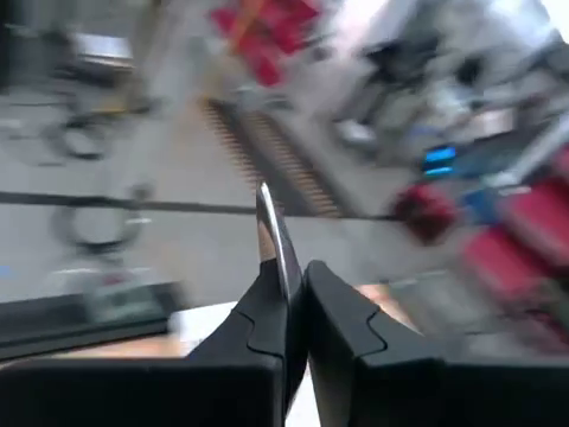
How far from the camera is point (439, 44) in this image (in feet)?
12.327

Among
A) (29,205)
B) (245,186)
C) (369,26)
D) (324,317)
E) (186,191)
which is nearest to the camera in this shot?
(324,317)

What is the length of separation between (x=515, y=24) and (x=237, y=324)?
422.4cm

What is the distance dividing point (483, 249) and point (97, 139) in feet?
7.945

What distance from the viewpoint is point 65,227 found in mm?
1570

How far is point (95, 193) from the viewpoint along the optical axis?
1823 mm

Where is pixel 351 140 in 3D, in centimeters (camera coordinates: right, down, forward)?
(73.6, -81.2, 434.5)

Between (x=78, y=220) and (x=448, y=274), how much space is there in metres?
2.584

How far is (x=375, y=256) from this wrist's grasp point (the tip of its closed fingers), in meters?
2.823

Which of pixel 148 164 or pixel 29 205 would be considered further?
pixel 148 164

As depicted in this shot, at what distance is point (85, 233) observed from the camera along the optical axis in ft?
5.166

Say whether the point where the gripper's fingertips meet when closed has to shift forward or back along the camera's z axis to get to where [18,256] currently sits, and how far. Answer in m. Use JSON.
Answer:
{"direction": "forward", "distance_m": 1.253}

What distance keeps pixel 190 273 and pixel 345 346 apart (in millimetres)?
1779

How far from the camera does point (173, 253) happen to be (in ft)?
5.930

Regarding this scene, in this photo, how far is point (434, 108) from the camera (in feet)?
12.732

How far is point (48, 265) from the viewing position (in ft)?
4.601

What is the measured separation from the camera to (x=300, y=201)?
2895 millimetres

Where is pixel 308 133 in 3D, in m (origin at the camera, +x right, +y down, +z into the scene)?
(0.252, -0.860, 4.166)

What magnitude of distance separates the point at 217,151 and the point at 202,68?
1647 millimetres

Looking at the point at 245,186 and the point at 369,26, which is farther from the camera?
the point at 369,26

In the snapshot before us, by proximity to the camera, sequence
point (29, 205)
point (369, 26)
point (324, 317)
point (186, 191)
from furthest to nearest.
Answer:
point (369, 26)
point (186, 191)
point (29, 205)
point (324, 317)

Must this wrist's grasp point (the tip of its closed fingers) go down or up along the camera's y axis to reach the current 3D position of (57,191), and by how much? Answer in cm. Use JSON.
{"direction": "up", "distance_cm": 12.2}

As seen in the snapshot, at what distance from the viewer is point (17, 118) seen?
6.369 ft

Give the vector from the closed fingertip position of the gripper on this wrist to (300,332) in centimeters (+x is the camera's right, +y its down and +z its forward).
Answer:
(0.1, 0.6, -2.6)

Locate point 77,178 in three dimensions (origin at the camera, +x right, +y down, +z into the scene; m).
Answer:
(-1.033, -0.175, 1.844)

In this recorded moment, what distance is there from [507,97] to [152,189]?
3102mm

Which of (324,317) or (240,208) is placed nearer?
(324,317)
